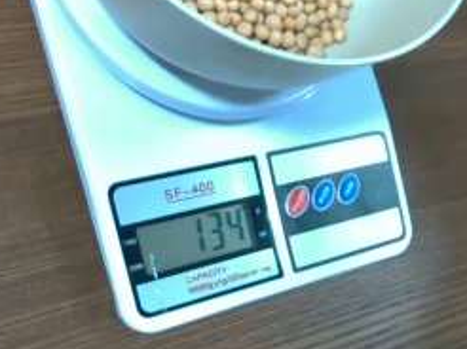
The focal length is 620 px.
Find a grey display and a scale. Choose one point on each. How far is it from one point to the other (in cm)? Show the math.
Grey display: pixel (200, 238), depth ~ 26.0 cm
Scale: pixel (245, 184), depth ~ 27.0 cm
Offset across the image ~ 3.0 cm
Depth offset = 27.0 - 26.0 = 1.0 cm
Total distance = sqrt(offset across the image**2 + depth offset**2) = sqrt(3.0**2 + 1.0**2) = 3.2 cm
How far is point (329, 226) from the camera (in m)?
0.290
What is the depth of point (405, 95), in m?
0.343
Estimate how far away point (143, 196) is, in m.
0.249
